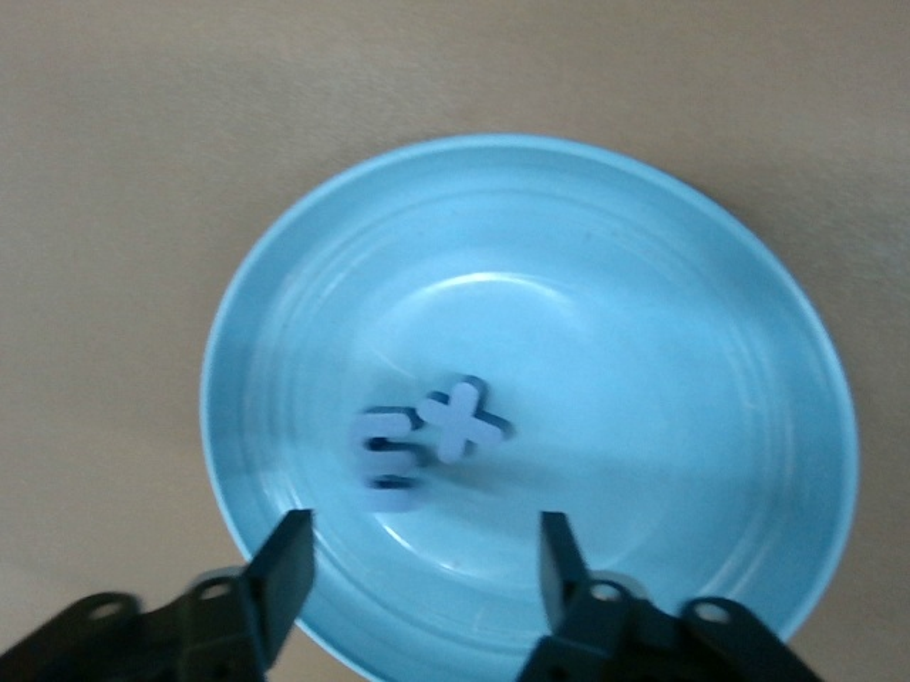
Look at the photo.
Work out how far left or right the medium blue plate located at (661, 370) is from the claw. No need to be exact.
right: 7 cm
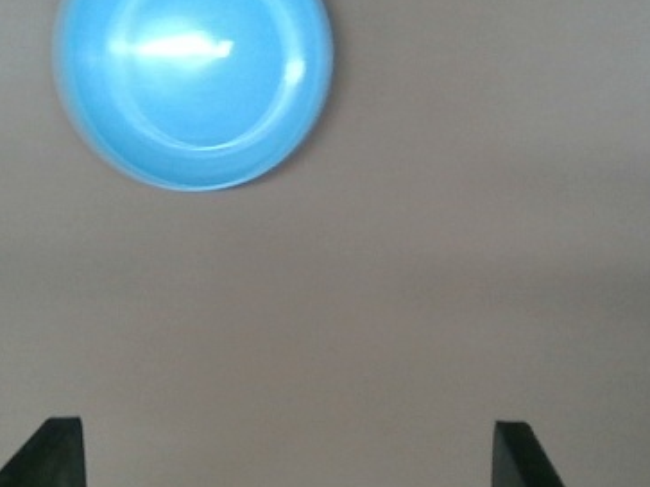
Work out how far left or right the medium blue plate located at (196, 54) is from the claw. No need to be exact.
left: 9 cm
